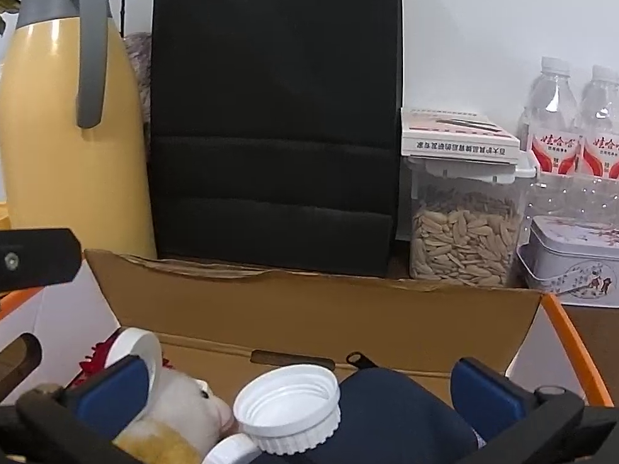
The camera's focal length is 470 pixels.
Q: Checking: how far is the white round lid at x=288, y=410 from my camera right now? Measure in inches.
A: I'd estimate 6.5 in.
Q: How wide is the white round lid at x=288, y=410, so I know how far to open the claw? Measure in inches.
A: About 1.5 in, judging by the image.
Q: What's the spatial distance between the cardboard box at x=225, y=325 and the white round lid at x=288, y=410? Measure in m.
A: Around 0.159 m.
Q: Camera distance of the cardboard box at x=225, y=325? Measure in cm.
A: Maybe 31.6 cm.
